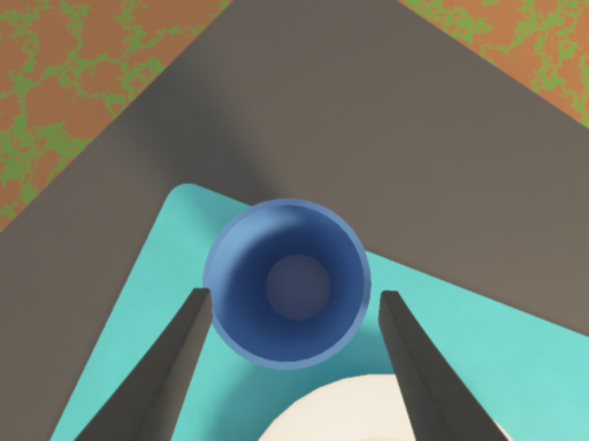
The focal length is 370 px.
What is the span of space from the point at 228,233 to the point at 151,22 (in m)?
1.11

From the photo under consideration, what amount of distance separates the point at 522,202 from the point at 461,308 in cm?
8.8

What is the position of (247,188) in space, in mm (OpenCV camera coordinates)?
(-35, -23, 278)

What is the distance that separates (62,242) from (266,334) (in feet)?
0.61

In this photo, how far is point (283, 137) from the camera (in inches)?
11.19

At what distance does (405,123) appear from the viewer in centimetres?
28.1

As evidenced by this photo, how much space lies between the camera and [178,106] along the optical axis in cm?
29.5

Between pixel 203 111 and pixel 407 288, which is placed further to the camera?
pixel 203 111

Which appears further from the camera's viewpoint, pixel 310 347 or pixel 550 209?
pixel 550 209

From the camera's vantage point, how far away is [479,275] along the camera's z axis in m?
0.26

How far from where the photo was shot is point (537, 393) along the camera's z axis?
237mm

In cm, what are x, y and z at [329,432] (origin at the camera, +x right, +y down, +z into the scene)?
(2.2, 13.1, 23.1)

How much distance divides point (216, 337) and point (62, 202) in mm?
157

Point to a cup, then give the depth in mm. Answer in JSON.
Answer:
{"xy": [288, 284], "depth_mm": 256}

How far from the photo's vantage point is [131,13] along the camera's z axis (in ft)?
3.46

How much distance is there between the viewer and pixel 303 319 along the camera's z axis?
251 mm

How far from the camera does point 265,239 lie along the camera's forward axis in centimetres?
20.5

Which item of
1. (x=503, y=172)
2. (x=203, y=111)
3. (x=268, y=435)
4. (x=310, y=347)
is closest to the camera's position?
(x=310, y=347)
